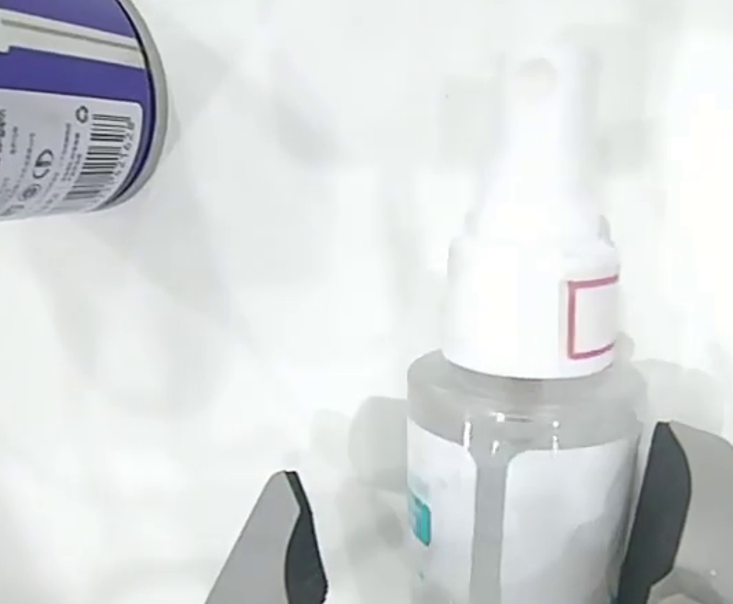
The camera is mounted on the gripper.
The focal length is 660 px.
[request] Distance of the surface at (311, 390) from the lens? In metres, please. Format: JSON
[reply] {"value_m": 0.148}
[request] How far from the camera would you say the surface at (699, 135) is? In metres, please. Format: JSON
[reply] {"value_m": 0.109}
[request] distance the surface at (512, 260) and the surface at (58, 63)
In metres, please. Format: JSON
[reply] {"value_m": 0.081}
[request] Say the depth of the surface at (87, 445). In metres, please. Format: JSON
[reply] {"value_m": 0.175}
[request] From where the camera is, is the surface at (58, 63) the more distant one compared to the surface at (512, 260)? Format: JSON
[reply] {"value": true}
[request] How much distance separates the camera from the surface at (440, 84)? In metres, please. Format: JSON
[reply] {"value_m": 0.124}
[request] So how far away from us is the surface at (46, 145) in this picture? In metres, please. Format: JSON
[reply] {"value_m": 0.125}
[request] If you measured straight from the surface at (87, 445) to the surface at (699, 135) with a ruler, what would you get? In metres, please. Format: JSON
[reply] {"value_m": 0.154}
